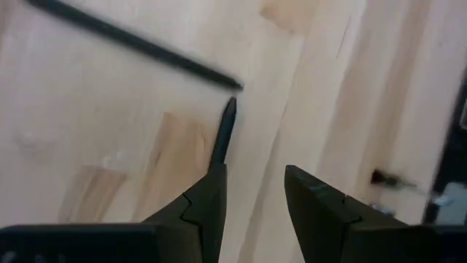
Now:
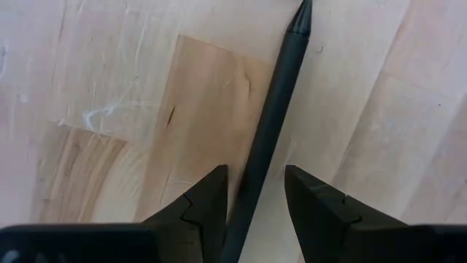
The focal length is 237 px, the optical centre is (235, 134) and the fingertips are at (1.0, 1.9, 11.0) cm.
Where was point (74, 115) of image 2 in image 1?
[97, 160]
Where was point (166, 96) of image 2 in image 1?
[155, 147]
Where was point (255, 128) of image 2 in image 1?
[207, 168]
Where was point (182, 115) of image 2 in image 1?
[164, 158]
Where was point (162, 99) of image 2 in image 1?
[152, 149]
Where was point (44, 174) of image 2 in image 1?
[69, 199]
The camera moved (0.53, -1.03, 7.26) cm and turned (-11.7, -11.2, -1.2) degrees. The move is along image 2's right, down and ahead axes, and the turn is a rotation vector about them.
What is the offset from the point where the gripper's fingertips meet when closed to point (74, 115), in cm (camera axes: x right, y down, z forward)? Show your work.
In image 1: (97, 160)
Lens distortion: small
Without the rotation = (97, 160) rotated by (11.7, 11.2, 1.2) degrees = (153, 109)
Disparity in x = 153 - 74 = 79 px
Pixels from centre = 153 - 235 = -82 px
Depth = (focal length * move right - pixels from centre * move ahead) / disparity = (237 * 0.53 - (-82) * 7.26) / 79 = (125.61 - (-595.32)) / 79 = 720.93 / 79 = 9.1 cm
Right of the camera = (x - centre x) * depth / focal length = (74 - 235) * 9.1 / 237 = -6.2 cm
Down from the camera = (y - centre y) * depth / focal length = (115 - 134) * 9.1 / 237 = -0.7 cm
Offset = (right, down, depth) - fingertips = (-6.2, -0.7, 9.1) - (1.0, 1.9, 11.0) = (-7.2, -2.6, -1.9) cm
Between the fingers? no
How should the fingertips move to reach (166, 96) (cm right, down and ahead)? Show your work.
In image 1: (155, 147)
Lens distortion: small
Without the rotation = (155, 147) rotated by (11.7, 11.2, 1.2) degrees = (204, 98)
Disparity in x = 204 - 166 = 38 px
Pixels from centre = 204 - 235 = -31 px
Depth = (focal length * move right - pixels from centre * move ahead) / disparity = (237 * 0.53 - (-31) * 7.26) / 38 = (125.61 - (-225.06)) / 38 = 350.67 / 38 = 9.2 cm
Right of the camera = (x - centre x) * depth / focal length = (166 - 235) * 9.2 / 237 = -2.7 cm
Down from the camera = (y - centre y) * depth / focal length = (96 - 134) * 9.2 / 237 = -1.5 cm
Offset = (right, down, depth) - fingertips = (-2.7, -1.5, 9.2) - (1.0, 1.9, 11.0) = (-3.7, -3.4, -1.8) cm
Between the fingers? no
